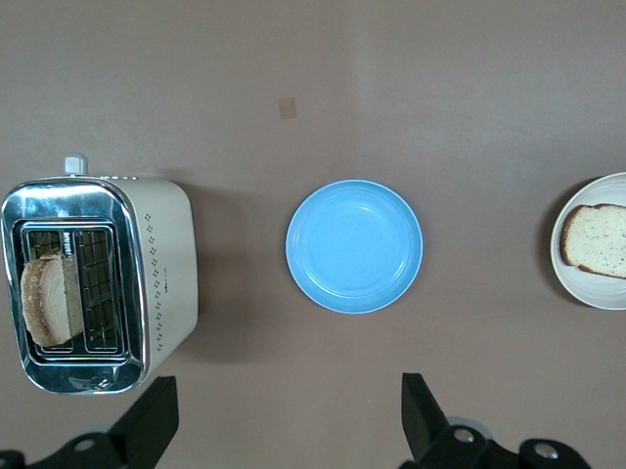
In camera coordinates, the blue plate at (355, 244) has a depth of 567mm.
The straight-line distance between the gripper tips and the toaster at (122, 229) is 316mm.
The end effector points straight at the blue plate after shifting 68mm to the right and 18mm up.
